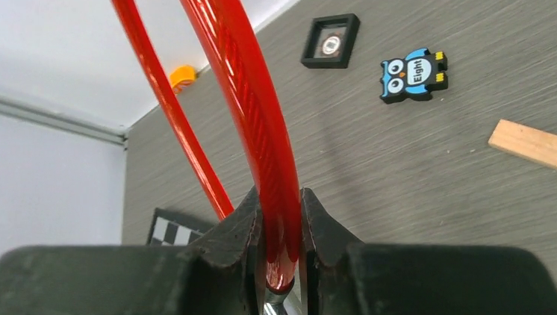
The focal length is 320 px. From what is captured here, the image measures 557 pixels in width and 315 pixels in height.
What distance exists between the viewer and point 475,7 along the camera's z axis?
0.334m

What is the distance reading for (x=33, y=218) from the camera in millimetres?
669

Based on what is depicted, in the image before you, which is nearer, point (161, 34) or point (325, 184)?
point (325, 184)

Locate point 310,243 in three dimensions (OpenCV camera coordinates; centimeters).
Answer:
(0.8, 2.2, 8.4)

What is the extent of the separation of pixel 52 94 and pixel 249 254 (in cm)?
79.5

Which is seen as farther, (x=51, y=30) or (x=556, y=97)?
(x=51, y=30)

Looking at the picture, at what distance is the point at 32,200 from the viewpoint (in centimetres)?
67.8

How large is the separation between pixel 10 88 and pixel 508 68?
33.19 inches

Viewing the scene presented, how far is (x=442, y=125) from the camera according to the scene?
328 mm

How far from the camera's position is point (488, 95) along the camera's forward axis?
0.306 metres

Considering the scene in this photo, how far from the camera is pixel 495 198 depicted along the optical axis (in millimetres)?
282

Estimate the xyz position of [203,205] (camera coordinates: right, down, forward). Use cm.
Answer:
(-12.6, 8.1, 54.8)

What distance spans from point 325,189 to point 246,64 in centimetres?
33.4

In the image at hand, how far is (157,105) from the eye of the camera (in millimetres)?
762

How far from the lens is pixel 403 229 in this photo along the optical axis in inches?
12.92

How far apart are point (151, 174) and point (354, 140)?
0.469m

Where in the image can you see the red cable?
(251, 104)

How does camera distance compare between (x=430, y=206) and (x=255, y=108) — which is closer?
(x=255, y=108)
